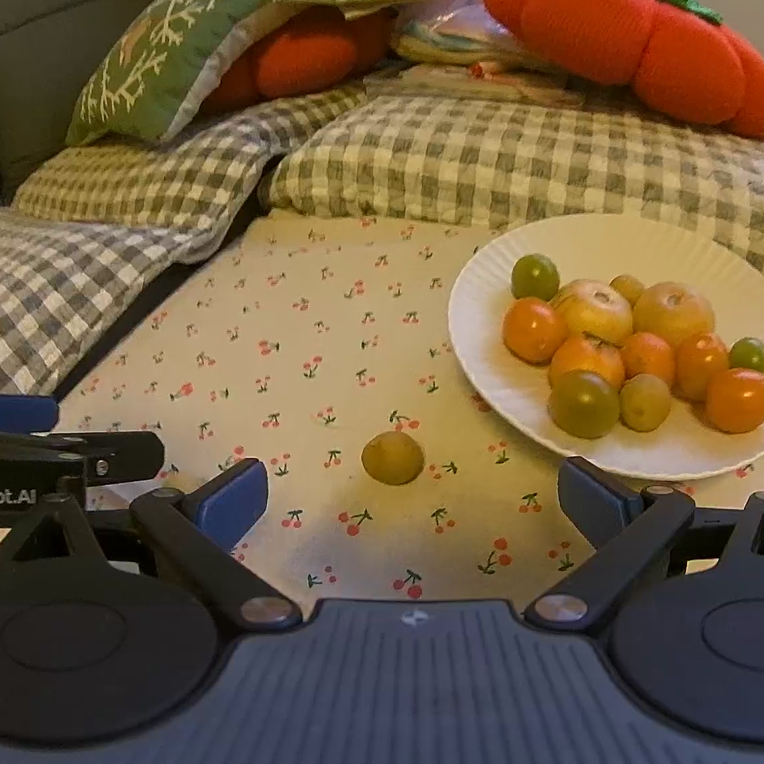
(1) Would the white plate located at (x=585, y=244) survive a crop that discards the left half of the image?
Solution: yes
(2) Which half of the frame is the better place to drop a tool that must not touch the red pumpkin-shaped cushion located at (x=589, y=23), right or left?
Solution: left
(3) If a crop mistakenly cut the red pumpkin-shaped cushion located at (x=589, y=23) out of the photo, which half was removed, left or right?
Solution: right
